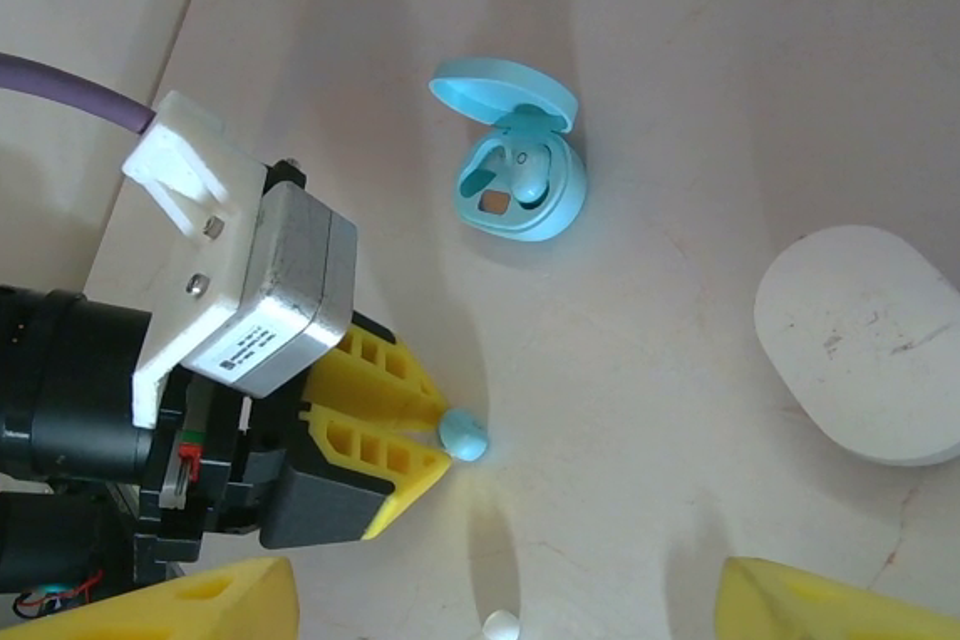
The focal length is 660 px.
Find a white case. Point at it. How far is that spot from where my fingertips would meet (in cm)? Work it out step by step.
Where the fingertips would meet: at (507, 590), depth ≈ 9.4 cm
White case: at (878, 347), depth ≈ 14.4 cm
Forward = object depth - fingertip depth = 14.4 - 9.4 = 5.0 cm
Right of the fingertips ≈ 8.2 cm
Down from the fingertips ≈ -3.5 cm
Distance = sqrt(forward^2 + right^2 + down^2) = sqrt(5.0^2 + 8.2^2 + (-3.5)^2) = 10.2 cm
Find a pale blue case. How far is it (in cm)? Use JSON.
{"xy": [513, 163], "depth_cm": 24.0}
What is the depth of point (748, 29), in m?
0.21
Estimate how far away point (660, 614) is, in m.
0.19
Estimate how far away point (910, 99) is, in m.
0.18
